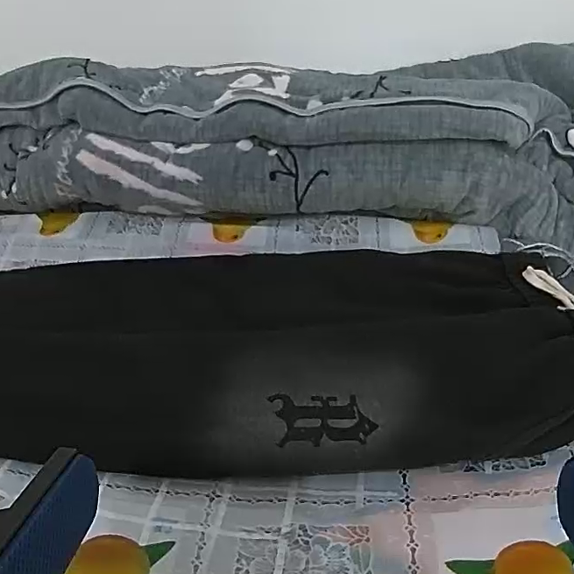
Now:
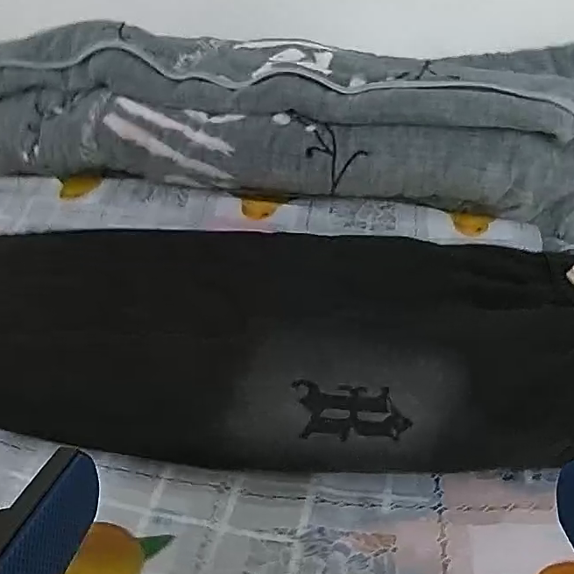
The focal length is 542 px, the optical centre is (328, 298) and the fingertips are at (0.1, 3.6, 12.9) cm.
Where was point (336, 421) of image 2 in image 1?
[308, 429]
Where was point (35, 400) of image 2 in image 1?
[35, 428]
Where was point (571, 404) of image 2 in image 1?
[525, 398]
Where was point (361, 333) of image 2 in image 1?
[328, 347]
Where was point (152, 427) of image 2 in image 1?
[145, 444]
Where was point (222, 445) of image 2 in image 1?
[208, 458]
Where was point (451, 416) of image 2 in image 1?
[414, 417]
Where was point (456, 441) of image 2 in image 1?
[419, 439]
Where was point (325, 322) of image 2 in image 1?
[295, 339]
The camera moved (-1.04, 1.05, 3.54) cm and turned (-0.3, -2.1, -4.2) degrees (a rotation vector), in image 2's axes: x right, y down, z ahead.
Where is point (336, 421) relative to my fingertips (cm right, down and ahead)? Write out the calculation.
Match in image 1: (308, 429)
Lens distortion: too large to triangulate
Depth ≈ 30.8 cm
Right of the camera = (x - centre x) · depth / focal length = (336 - 328) · 30.8 / 542 = 0.5 cm
Down from the camera = (y - centre y) · depth / focal length = (421 - 298) · 30.8 / 542 = 7.0 cm
Offset = (right, down, depth) - fingertips = (0.5, 7.0, 30.8) - (0.1, 3.6, 12.9) = (0.4, 3.4, 17.9) cm
Between the fingers? no
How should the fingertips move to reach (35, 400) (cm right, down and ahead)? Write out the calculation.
Match in image 1: (35, 428)
Lens distortion: too large to triangulate
Depth ≈ 31.5 cm
Right of the camera ≈ -19.3 cm
Down from the camera ≈ 6.7 cm
Offset = (right, down, depth) - fingertips = (-19.3, 6.7, 31.5) - (0.1, 3.6, 12.9) = (-19.4, 3.1, 18.6) cm
Between the fingers? no
